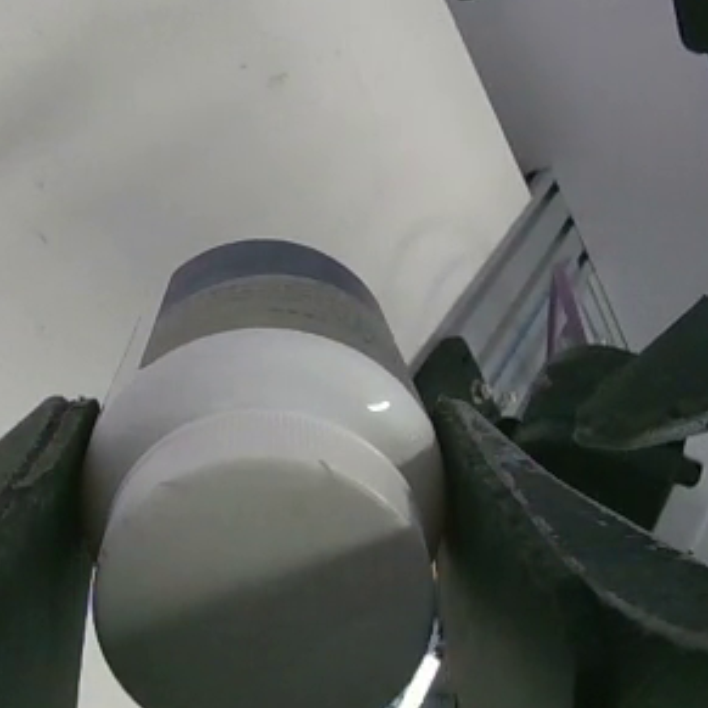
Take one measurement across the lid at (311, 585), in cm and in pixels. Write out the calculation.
Physical span ≈ 3.7 cm
Opposite edges: (97, 562), (431, 599)
Span in pixels = sqrt((431 - 97)^2 + (599 - 562)^2) = 336 px
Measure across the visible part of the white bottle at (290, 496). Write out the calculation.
Physical span ≈ 4.6 cm
Opposite edges: (86, 496), (441, 496)
Span in pixels = 441 - 86 = 355 px
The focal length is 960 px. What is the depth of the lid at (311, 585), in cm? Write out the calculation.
Distance = focal length * physical span / span in pixels = 960 * 3.7 / 336 = 10.6 cm
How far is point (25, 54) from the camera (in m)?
0.367
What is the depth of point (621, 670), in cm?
6.7
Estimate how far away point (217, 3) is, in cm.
45.5
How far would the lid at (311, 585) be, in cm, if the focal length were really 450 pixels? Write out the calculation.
Distance = focal length * physical span / span in pixels = 450 * 3.7 / 336 = 5.0 cm
